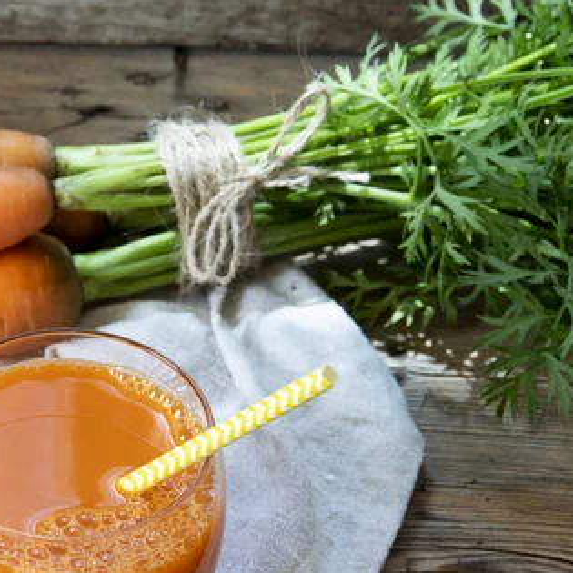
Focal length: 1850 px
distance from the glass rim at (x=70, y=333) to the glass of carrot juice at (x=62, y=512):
6.3 cm.
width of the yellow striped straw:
0.6 cm.
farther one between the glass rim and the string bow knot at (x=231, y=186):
The string bow knot.
